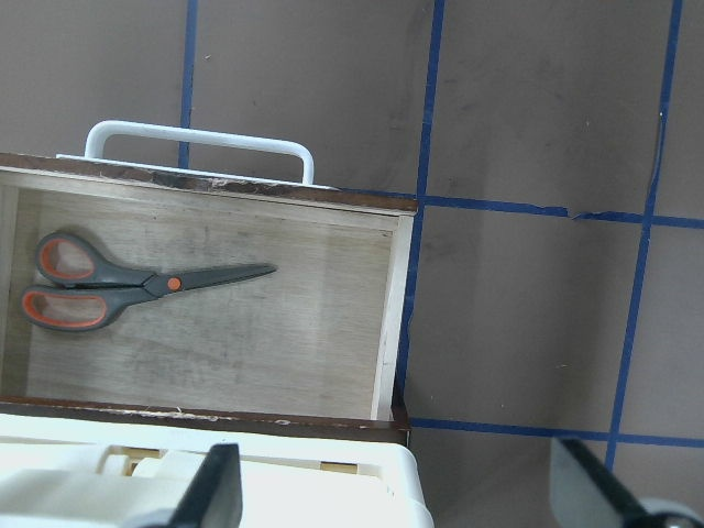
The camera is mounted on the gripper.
3D distance between the surface at (651, 438) and the surface at (428, 57)	0.468 metres
line length the surface at (10, 185) to the surface at (428, 46)	0.383 metres
proximity winner the surface at (10, 185) vs the surface at (428, 57)	the surface at (10, 185)
camera proximity the surface at (388, 508) vs the surface at (428, 46)	the surface at (388, 508)
